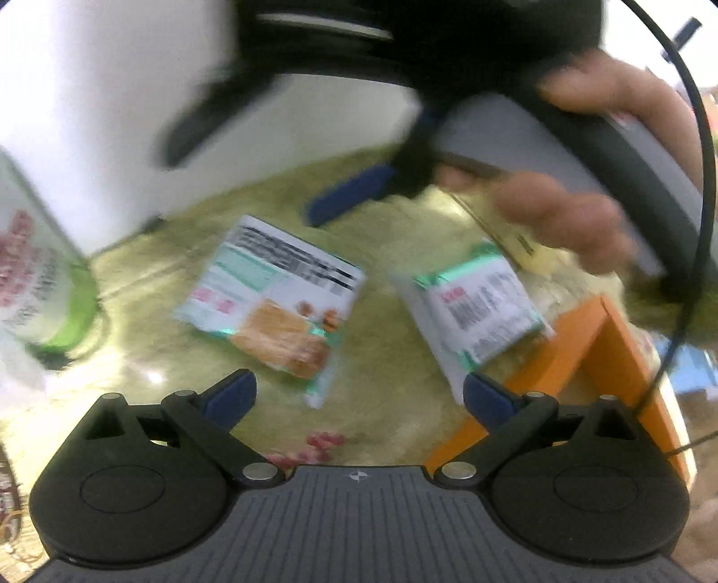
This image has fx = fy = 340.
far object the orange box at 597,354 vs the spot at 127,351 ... The orange box at 597,354.
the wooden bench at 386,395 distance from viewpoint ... 19.8 centimetres.
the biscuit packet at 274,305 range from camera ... 20.3 centimetres.
